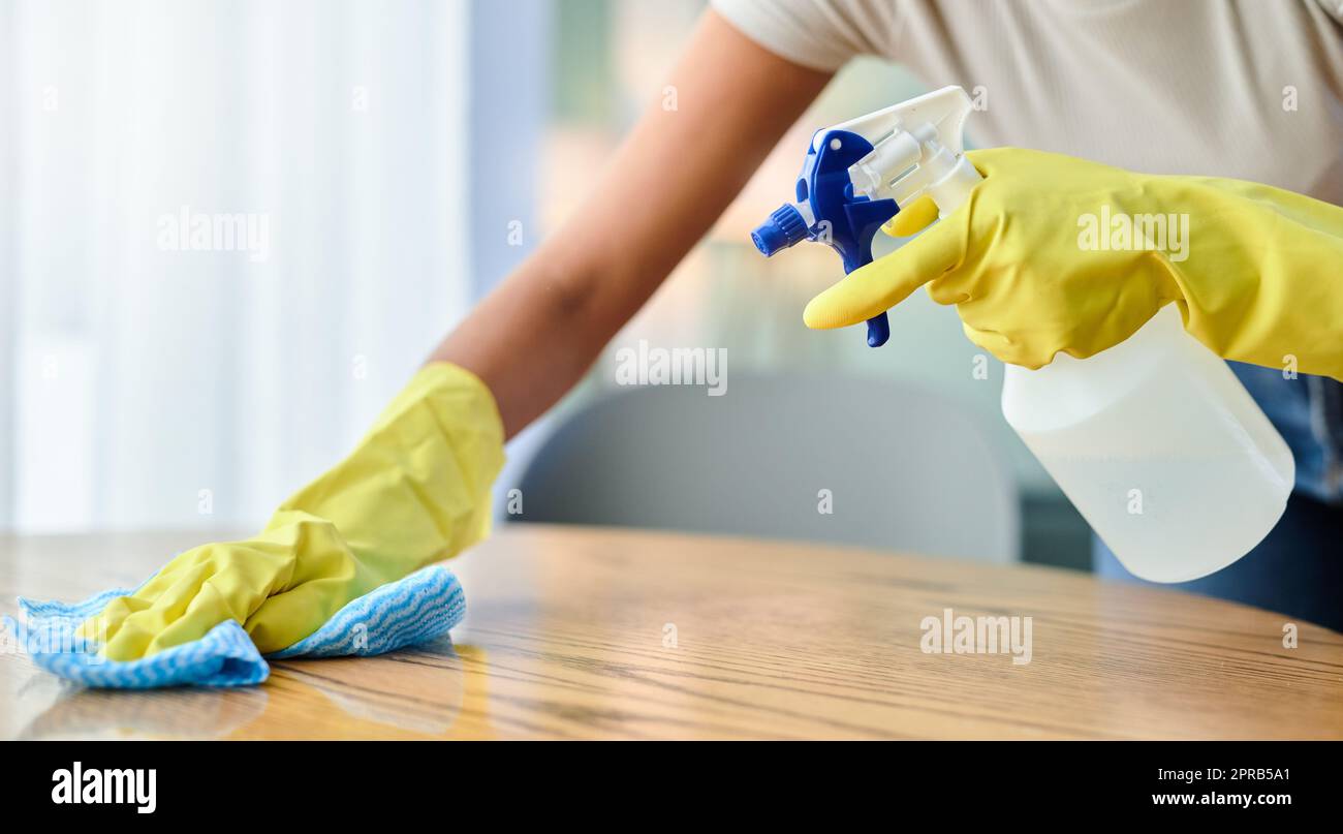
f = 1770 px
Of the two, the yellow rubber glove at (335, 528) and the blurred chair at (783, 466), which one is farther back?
the blurred chair

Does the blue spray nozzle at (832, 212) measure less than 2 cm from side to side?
no

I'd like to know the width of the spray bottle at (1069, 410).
8.6 cm

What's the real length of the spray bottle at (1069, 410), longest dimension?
26.1 cm

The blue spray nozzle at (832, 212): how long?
8.5 cm

